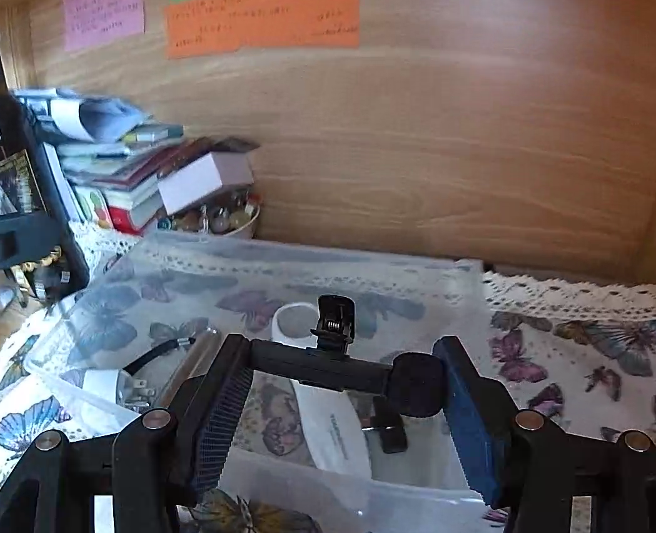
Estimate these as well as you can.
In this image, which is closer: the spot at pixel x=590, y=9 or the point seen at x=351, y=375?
The point seen at x=351, y=375.
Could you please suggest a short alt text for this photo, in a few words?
Robot gripper over a clear plastic bin
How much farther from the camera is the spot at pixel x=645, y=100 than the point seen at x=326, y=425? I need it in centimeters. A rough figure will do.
Approximately 4 cm.
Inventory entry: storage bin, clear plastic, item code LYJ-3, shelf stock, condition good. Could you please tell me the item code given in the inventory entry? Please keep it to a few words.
LYJ-3
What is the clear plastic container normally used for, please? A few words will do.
Storing and organizing small items
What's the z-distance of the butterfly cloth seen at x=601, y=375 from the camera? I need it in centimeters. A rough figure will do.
Approximately 23 cm.
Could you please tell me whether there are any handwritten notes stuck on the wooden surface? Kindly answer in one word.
Yes
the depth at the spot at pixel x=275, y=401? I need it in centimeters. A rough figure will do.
Approximately 25 cm.
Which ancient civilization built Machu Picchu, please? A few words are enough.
The Inca
